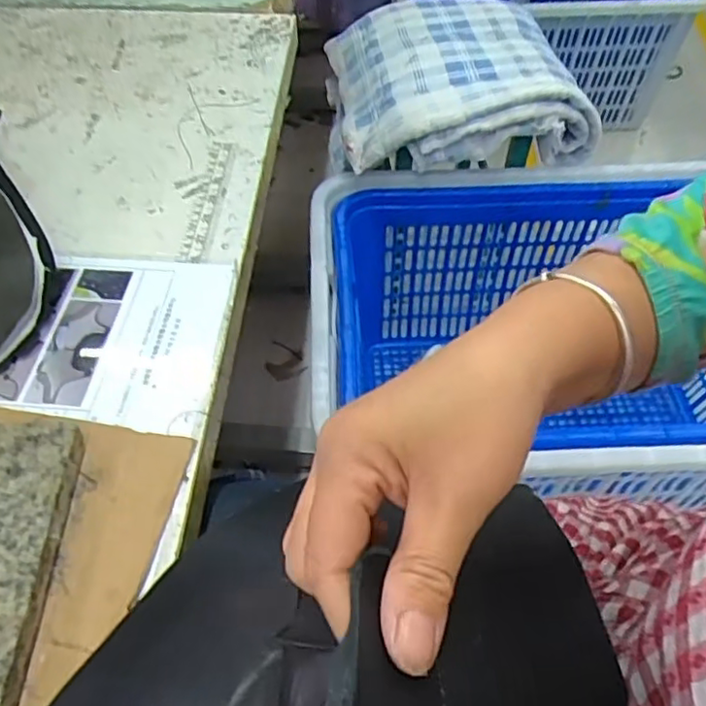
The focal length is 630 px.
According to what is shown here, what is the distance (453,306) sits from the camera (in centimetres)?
132.1

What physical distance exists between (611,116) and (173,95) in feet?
5.17

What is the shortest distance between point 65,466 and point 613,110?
1880 mm

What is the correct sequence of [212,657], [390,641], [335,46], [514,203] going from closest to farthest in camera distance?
[390,641] < [212,657] < [514,203] < [335,46]

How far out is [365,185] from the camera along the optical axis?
108.5 centimetres

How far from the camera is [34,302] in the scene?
1.445ft

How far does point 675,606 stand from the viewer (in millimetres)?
210

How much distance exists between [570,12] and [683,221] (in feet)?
4.97

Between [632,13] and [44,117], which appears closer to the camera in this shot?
[44,117]

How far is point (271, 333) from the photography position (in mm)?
1374

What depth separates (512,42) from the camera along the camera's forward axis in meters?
1.13

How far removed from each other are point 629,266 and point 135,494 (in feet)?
0.98

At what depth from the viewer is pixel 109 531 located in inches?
14.42

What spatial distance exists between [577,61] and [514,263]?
2.645 feet

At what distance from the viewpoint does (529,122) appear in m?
1.02

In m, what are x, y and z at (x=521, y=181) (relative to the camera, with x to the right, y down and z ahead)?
(0.300, -0.307, 1.110)

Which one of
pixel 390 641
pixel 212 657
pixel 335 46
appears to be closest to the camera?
pixel 390 641

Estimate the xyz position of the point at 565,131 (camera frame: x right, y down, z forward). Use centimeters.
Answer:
(36.8, -38.4, 107.3)

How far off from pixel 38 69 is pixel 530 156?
79.6cm

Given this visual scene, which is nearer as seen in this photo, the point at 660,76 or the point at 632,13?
the point at 632,13

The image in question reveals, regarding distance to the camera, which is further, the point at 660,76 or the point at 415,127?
the point at 660,76

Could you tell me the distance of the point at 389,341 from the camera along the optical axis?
4.450 feet

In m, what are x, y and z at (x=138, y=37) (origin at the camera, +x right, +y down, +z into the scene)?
(-0.251, -0.370, 0.710)
